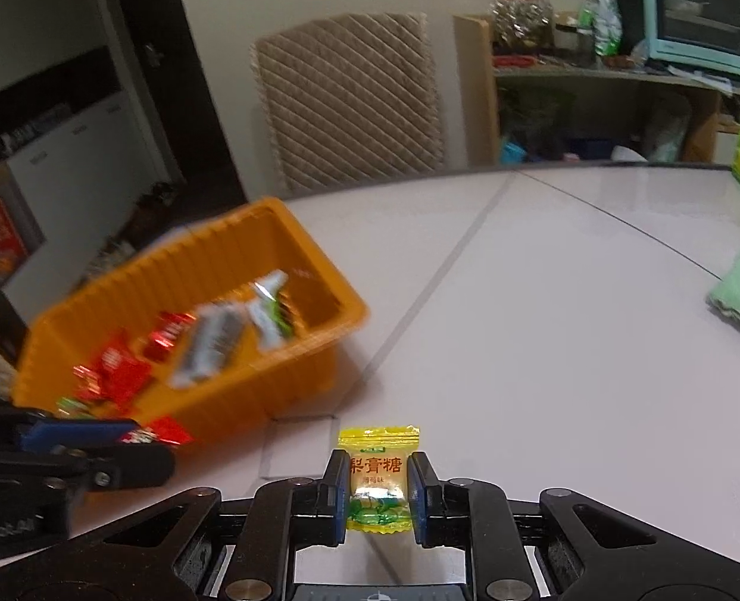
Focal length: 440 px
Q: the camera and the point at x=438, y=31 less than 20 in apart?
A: No.
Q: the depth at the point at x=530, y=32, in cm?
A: About 87.7 cm.
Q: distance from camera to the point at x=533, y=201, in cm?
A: About 44.9 cm.
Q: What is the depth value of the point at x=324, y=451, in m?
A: About 0.261 m.
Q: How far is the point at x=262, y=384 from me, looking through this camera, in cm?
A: About 25.9 cm.
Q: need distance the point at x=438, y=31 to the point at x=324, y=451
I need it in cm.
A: About 119.9 cm.
